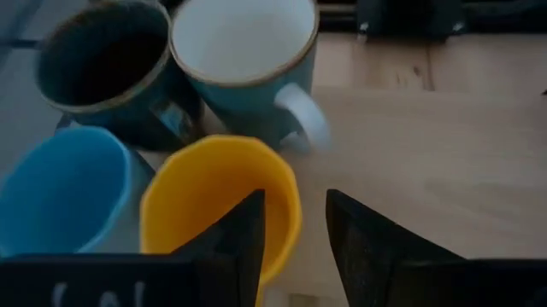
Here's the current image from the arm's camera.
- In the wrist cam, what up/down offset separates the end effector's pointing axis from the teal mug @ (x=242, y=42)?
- Target offset 6.3 centimetres up.
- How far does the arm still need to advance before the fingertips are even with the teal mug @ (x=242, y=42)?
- That'd be 7.6 centimetres.
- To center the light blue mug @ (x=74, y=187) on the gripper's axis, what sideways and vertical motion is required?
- It's 15.5 centimetres left and 3.3 centimetres down in the gripper's frame.
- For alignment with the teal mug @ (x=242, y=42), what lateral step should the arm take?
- Probably 3.0 centimetres left.
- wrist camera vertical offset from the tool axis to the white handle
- Go 3.1 centimetres up.
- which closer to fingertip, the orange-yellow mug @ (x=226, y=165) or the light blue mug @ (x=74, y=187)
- It would be the orange-yellow mug.
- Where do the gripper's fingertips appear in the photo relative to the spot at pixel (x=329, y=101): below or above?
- The gripper's fingertips appear below the spot at pixel (x=329, y=101) in the photo.
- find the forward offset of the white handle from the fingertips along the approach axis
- 7.0 centimetres ahead.
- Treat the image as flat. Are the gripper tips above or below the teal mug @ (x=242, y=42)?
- In the image, the gripper tips are below the teal mug @ (x=242, y=42).
